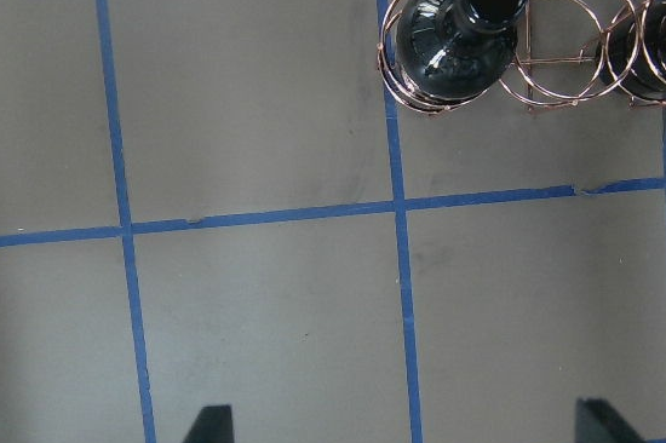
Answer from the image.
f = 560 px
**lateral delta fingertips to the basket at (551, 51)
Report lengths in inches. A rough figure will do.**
right: 6 inches

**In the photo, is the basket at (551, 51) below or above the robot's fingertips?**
above

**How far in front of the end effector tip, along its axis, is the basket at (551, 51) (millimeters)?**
approximately 334 millimeters

